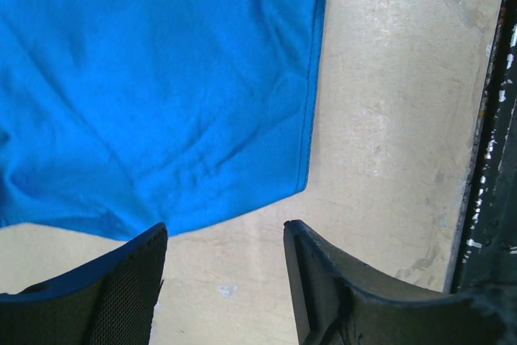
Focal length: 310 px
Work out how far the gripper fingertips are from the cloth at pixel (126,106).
116 mm
